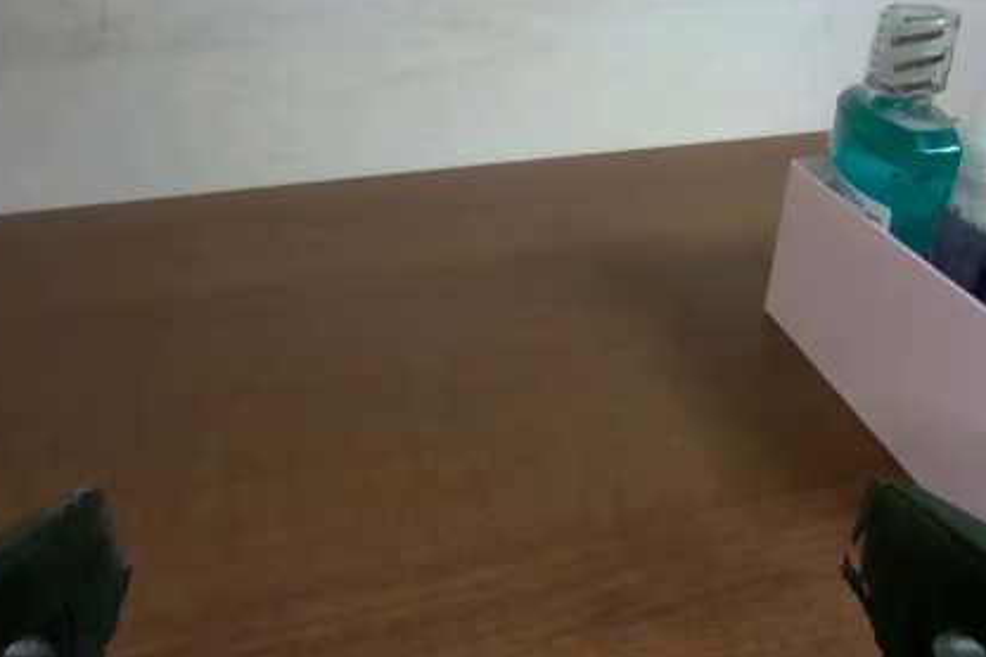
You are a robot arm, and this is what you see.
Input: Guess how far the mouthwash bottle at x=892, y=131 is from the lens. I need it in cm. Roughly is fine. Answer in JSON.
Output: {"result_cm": 33}
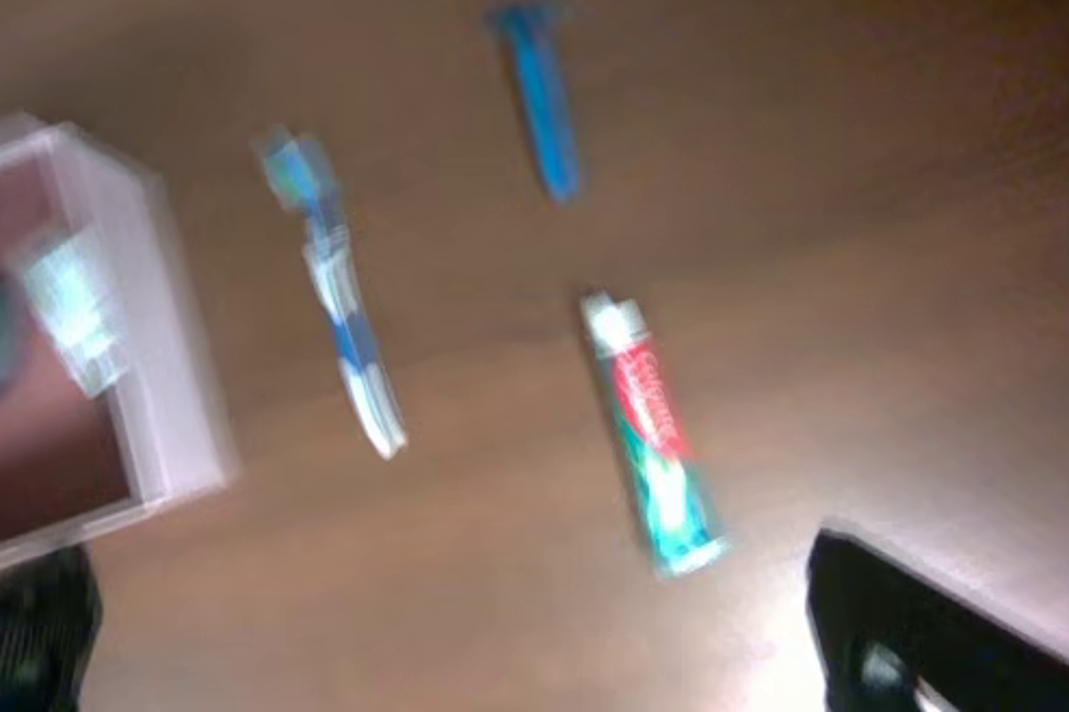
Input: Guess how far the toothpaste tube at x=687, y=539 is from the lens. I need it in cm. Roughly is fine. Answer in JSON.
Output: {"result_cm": 38}
